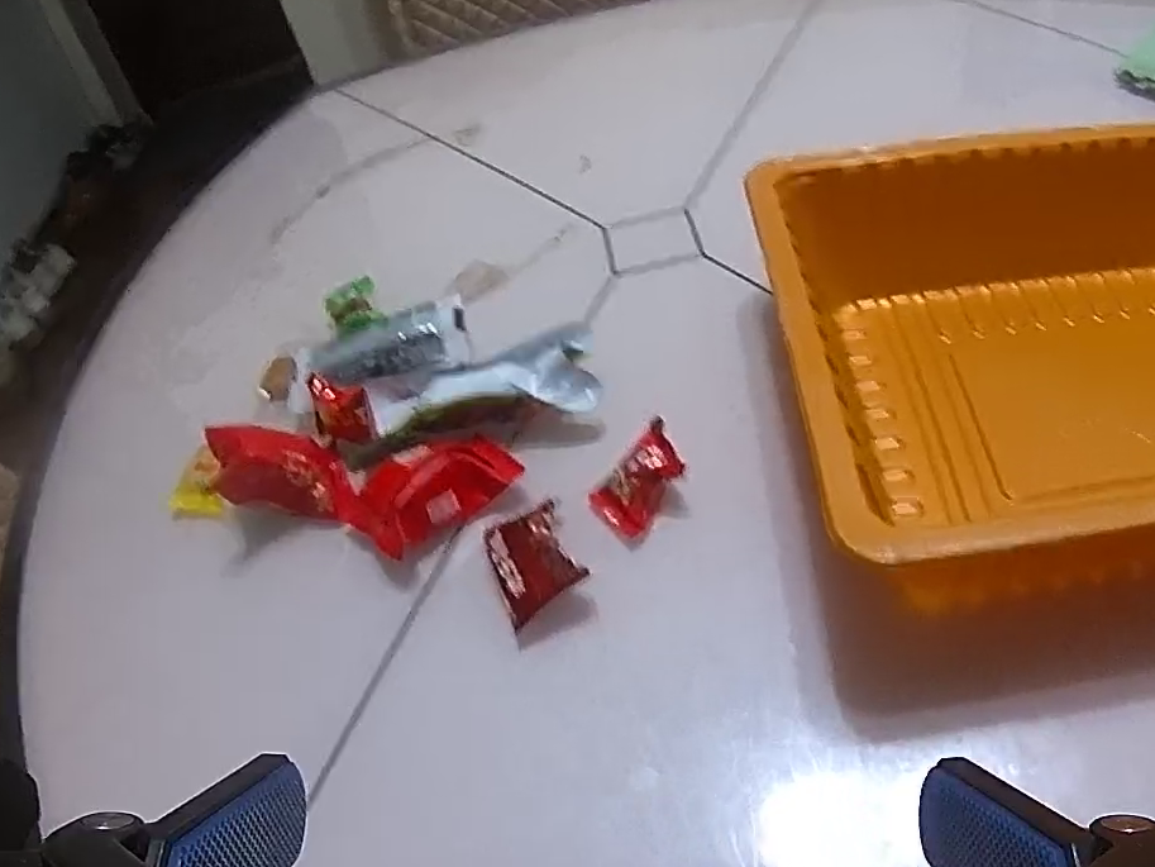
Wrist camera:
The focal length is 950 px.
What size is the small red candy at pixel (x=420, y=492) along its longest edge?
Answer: about 67 millimetres
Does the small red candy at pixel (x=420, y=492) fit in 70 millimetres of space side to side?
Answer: yep
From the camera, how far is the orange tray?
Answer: about 365 millimetres
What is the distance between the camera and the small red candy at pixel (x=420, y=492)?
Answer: about 362 millimetres
